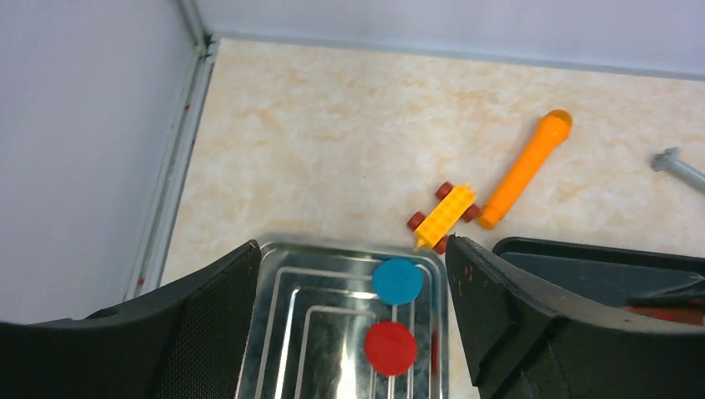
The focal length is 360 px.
1. Depth estimate for the point at (x=317, y=161), please.
I'd estimate 0.528 metres.
2. quick q: the point at (x=517, y=215) farther from cam than the point at (x=54, y=127)? True or false?
True
3. Check the photo: how much farther is the point at (x=485, y=81) than the point at (x=628, y=272)?
The point at (x=485, y=81) sits 0.120 metres further back.
4. the depth at the point at (x=244, y=248)?
Roughly 0.127 metres from the viewpoint.
5. Guess how far the point at (x=656, y=194) is from the lens.
The point at (x=656, y=194) sits about 0.556 metres away.
6. The point at (x=317, y=161) from the point at (x=485, y=81), distance?
Looks like 0.331 metres.
7. Say how far the point at (x=517, y=215) is from the point at (x=628, y=272).
Somewhere around 0.169 metres.
